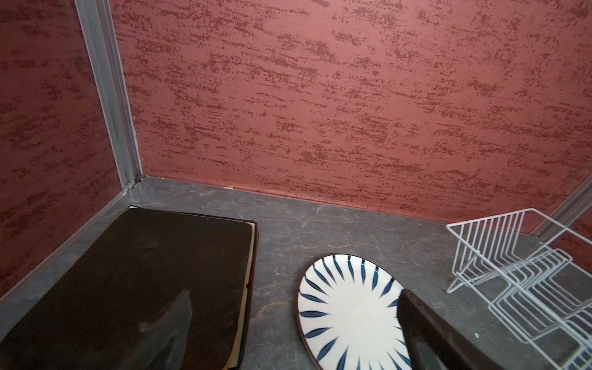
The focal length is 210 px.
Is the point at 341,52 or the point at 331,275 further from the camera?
the point at 341,52

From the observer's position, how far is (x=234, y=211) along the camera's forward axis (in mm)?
459

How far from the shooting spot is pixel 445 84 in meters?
0.430

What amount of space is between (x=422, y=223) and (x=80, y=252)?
2.370 feet

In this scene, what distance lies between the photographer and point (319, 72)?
417 mm

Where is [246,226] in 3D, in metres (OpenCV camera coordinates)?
(-0.081, 0.069, 0.356)

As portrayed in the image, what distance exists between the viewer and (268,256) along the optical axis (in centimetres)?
38.4

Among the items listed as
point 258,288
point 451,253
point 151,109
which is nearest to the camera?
point 258,288

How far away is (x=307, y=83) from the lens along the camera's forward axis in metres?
0.427

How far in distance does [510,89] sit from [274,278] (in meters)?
0.603

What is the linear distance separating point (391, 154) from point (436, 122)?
0.112m

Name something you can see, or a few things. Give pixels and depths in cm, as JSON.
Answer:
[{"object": "glossy black plate", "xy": [127, 272], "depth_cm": 25.7}]

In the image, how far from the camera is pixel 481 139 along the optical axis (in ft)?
1.628

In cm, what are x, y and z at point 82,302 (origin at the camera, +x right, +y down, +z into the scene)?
(-22.6, 11.8, 22.1)

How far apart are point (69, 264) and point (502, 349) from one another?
66.7 centimetres

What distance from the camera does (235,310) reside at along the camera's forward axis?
0.246 metres

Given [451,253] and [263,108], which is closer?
[263,108]

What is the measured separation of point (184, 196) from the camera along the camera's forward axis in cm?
46.7
